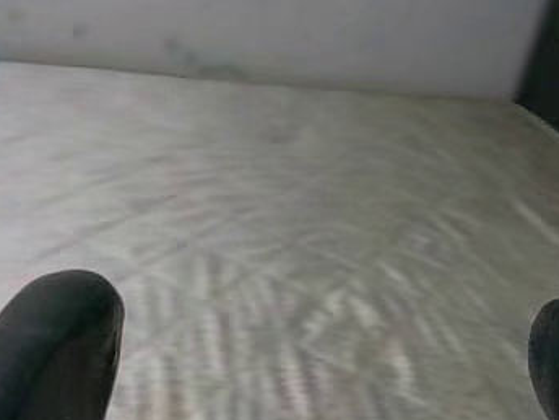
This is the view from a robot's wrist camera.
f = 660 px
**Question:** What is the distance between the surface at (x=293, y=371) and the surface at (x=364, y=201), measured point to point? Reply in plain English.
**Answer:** From the surface at (x=293, y=371) to the surface at (x=364, y=201) it is 437 millimetres.

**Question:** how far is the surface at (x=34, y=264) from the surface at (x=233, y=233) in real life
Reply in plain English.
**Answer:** The segment joining the surface at (x=233, y=233) and the surface at (x=34, y=264) has a length of 255 millimetres.

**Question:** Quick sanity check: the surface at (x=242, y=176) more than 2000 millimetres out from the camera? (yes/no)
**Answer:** No

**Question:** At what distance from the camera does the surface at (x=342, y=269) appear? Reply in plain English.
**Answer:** The depth at the surface at (x=342, y=269) is 850 millimetres.

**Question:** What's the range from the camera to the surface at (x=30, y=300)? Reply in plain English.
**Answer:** The depth of the surface at (x=30, y=300) is 86 millimetres.

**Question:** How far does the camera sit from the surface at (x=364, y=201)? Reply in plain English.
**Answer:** In this image, the depth of the surface at (x=364, y=201) is roughly 1040 millimetres.

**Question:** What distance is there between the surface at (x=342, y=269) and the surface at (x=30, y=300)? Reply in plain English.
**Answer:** The segment joining the surface at (x=342, y=269) and the surface at (x=30, y=300) has a length of 775 millimetres.

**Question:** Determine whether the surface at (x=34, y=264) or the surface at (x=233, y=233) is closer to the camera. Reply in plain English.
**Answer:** Between the surface at (x=34, y=264) and the surface at (x=233, y=233), the one that comes first in depth is the surface at (x=34, y=264).

